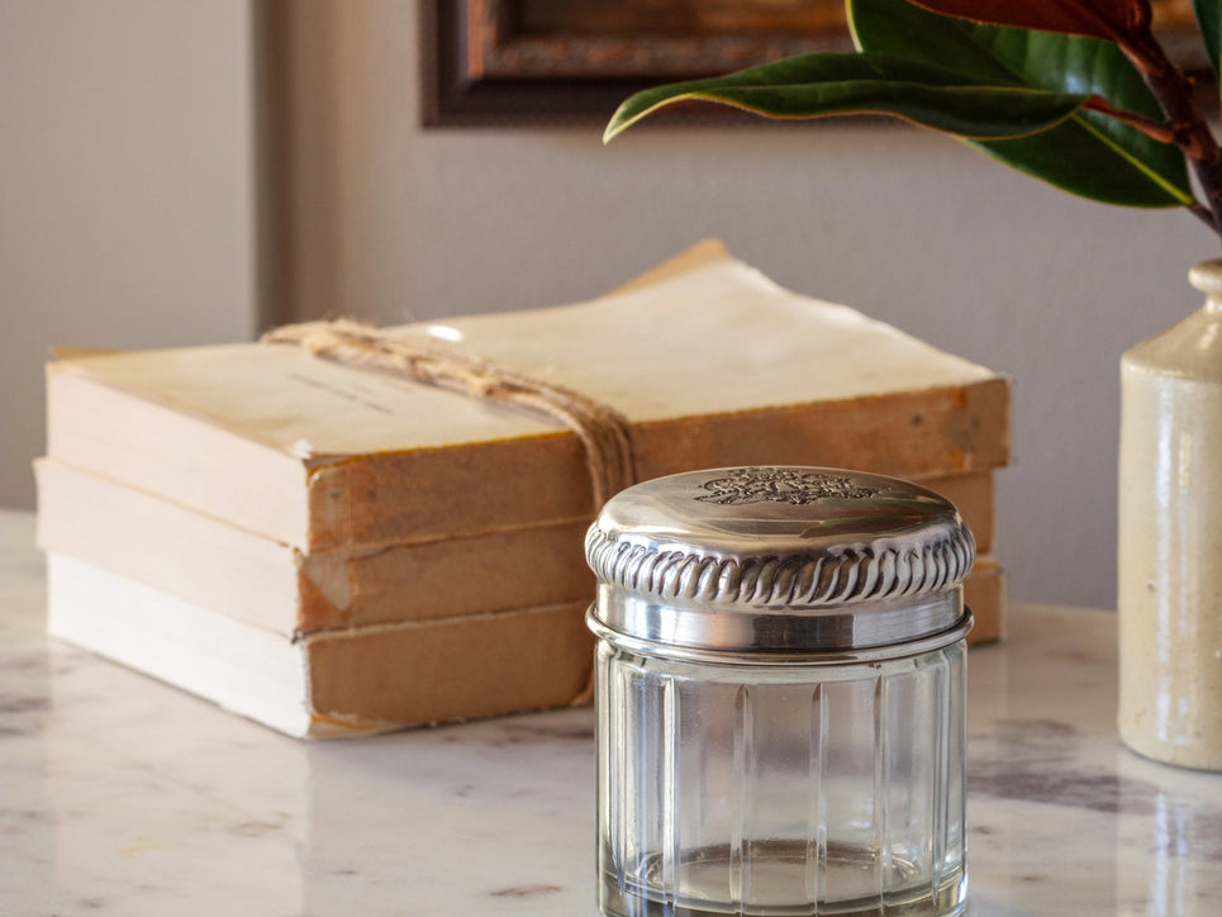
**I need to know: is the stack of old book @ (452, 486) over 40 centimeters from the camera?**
yes

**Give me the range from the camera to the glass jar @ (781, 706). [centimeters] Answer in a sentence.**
In camera coordinates, the glass jar @ (781, 706) has a depth of 61.6 centimeters.

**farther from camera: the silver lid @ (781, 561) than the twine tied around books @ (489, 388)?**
no

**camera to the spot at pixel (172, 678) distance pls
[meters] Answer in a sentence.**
The spot at pixel (172, 678) is at a depth of 0.790 meters.

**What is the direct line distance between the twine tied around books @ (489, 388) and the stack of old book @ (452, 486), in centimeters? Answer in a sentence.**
The direct distance between the twine tied around books @ (489, 388) and the stack of old book @ (452, 486) works out to 4.4 centimeters.

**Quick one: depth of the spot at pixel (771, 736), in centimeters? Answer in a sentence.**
In camera coordinates, the spot at pixel (771, 736) has a depth of 61.6 centimeters.

